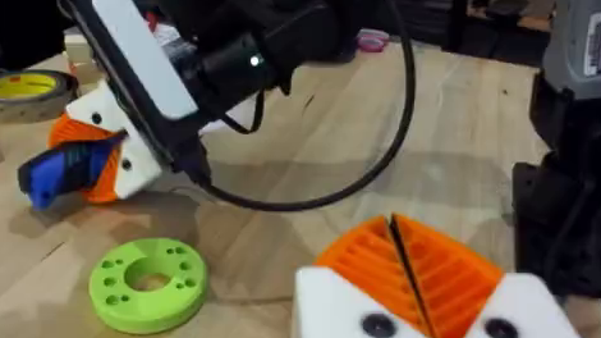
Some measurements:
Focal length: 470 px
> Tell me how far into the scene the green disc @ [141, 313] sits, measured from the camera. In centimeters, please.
Roughly 33.1 cm.
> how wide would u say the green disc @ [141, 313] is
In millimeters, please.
Roughly 85 mm.
